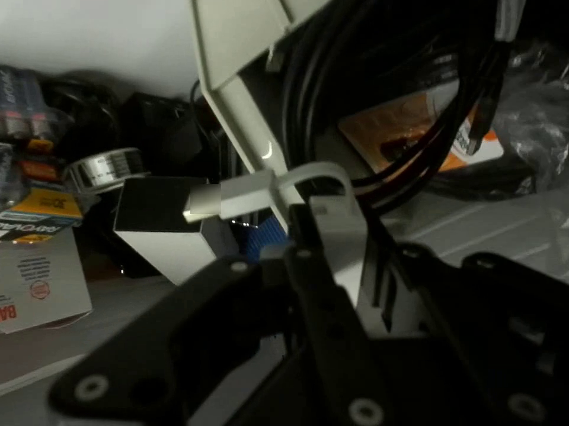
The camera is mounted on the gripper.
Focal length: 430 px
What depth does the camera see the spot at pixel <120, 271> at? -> 42.2 cm
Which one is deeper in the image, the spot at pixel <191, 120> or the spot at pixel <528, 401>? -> The spot at pixel <191, 120>
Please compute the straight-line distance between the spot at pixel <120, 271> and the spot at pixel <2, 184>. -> 18.2 cm
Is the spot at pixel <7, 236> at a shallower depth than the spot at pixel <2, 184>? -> No
